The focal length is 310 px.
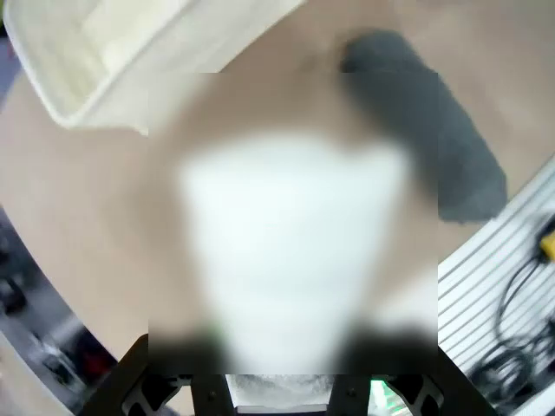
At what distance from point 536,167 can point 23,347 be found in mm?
1969

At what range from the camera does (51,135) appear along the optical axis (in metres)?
0.352

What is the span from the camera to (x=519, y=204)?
43.4 centimetres

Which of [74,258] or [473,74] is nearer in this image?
[473,74]

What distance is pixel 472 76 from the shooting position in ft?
0.915

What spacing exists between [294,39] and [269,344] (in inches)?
11.81

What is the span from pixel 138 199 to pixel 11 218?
0.283 m

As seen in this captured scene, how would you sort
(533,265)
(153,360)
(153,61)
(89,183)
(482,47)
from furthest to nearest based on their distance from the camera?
1. (533,265)
2. (89,183)
3. (482,47)
4. (153,61)
5. (153,360)

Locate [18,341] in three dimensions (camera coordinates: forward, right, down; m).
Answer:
(1.121, -1.333, 0.661)

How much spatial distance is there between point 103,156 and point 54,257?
0.636 feet

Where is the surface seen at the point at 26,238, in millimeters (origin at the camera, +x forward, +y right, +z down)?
(397, -411, 42)

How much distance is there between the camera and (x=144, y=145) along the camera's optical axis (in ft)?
1.115

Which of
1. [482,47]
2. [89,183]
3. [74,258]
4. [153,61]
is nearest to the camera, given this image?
[153,61]

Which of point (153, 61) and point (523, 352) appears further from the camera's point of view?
point (523, 352)

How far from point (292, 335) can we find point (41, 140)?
455mm

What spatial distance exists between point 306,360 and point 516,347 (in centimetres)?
65.5

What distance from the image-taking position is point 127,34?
307 mm

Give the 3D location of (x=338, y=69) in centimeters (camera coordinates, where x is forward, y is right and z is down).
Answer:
(29.8, 6.4, -14.8)

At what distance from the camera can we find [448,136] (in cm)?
23.0

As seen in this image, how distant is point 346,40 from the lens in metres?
0.290

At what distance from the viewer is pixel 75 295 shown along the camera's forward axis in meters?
0.404

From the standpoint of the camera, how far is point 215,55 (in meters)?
0.273

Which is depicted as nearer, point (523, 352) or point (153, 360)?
point (153, 360)
